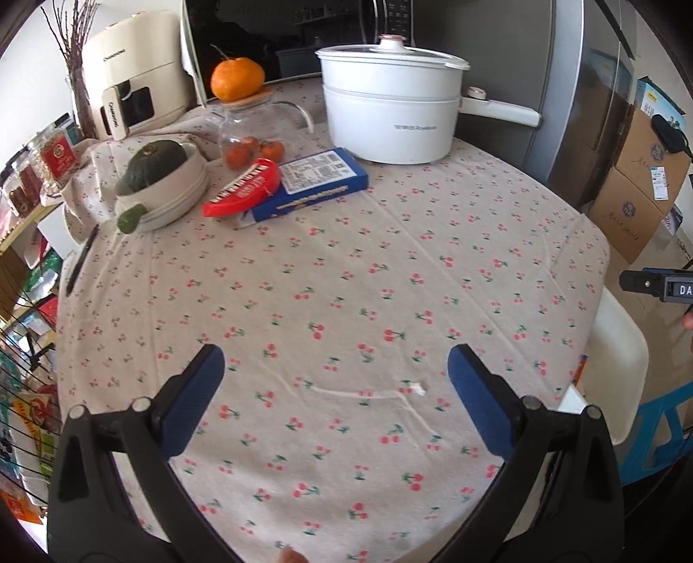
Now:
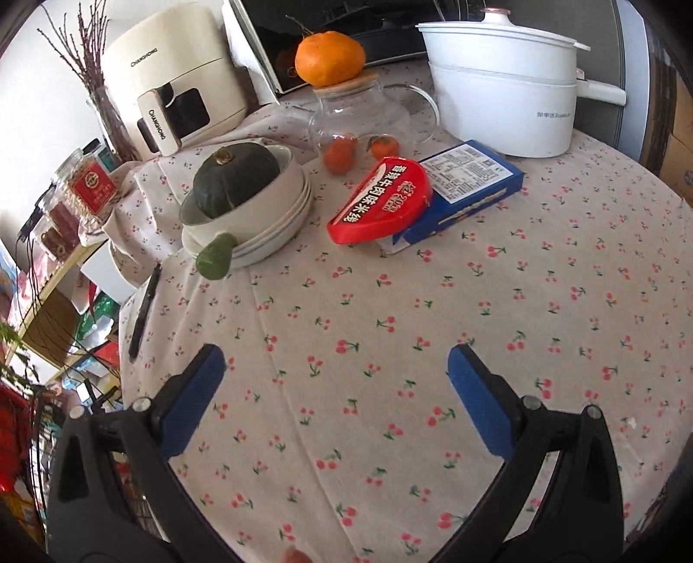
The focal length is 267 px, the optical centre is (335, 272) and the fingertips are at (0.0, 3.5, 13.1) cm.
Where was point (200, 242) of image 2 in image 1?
[125, 209]
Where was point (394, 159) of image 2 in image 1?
[263, 160]
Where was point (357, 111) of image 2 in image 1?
[251, 121]
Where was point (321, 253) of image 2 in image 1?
[200, 224]
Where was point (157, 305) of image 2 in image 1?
[91, 256]
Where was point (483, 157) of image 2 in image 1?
[338, 161]
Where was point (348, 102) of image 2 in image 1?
[245, 114]
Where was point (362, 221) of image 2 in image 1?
[221, 203]
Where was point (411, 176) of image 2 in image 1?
[266, 173]
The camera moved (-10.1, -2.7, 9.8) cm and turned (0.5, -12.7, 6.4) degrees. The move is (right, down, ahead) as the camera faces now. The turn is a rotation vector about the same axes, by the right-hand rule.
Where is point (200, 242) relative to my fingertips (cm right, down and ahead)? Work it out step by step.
In image 1: (125, 209)
Lens distortion: too large to triangulate
Estimated depth ~ 24.6 cm
Right of the camera ~ -13.8 cm
Down from the camera ~ -3.1 cm
From the fingertips = (right, down, depth) - fingertips = (-13.8, -3.1, 24.6) - (0.0, 3.5, 13.1) = (-13.8, -6.6, 11.5) cm
Between the fingers? no
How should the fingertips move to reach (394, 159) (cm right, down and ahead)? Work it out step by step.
In image 1: (263, 160)
Lens distortion: too large to triangulate
Estimated depth ~ 25.9 cm
Right of the camera ~ 6.3 cm
Down from the camera ~ -11.9 cm
From the fingertips = (right, down, depth) - fingertips = (6.3, -11.9, 25.9) - (0.0, 3.5, 13.1) = (6.3, -15.4, 12.8) cm
Between the fingers? no
